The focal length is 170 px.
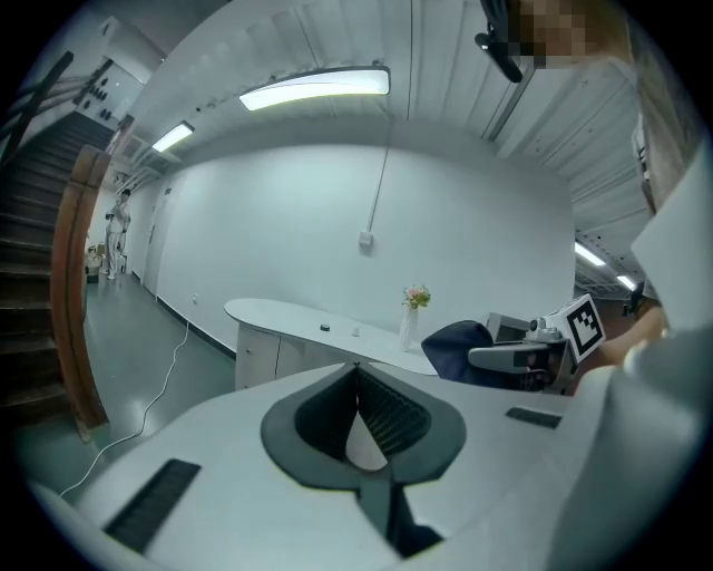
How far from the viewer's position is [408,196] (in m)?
1.169

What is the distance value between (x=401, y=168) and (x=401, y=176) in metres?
0.079

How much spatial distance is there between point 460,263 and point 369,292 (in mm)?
696

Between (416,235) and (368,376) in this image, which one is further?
(416,235)

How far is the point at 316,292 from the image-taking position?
124.3cm

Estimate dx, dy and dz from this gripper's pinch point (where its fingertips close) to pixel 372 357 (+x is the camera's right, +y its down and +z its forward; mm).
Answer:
(60, 243, 524)

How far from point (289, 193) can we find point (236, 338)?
1.419 metres

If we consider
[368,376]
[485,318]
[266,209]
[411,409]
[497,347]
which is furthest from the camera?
[266,209]

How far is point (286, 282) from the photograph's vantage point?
4.215 feet

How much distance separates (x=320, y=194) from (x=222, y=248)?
3.698 feet

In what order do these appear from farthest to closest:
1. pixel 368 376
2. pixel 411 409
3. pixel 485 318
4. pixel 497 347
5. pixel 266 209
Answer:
pixel 266 209 > pixel 485 318 > pixel 497 347 > pixel 368 376 > pixel 411 409

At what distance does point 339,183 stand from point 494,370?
1467mm

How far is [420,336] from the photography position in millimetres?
1119

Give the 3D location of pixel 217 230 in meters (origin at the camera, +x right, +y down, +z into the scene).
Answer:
(-1.456, -0.558, 1.448)

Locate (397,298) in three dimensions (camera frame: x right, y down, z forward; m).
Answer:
(0.292, 0.108, 1.154)

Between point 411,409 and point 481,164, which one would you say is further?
point 481,164

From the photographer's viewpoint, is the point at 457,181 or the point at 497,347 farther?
the point at 457,181

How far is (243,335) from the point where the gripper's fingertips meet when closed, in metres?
0.858

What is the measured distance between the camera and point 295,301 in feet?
4.157

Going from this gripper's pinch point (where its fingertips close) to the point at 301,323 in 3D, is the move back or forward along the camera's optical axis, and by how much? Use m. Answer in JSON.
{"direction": "forward", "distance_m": 0.719}

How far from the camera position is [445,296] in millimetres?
1102

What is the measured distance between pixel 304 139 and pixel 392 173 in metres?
0.987

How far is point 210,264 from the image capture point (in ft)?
4.736

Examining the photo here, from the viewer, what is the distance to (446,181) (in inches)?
44.30

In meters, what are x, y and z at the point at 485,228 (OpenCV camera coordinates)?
(0.991, -0.419, 1.066)

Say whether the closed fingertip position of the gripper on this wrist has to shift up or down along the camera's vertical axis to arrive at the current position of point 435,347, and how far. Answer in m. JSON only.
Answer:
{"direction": "down", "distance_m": 0.041}

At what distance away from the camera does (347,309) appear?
3.949 ft
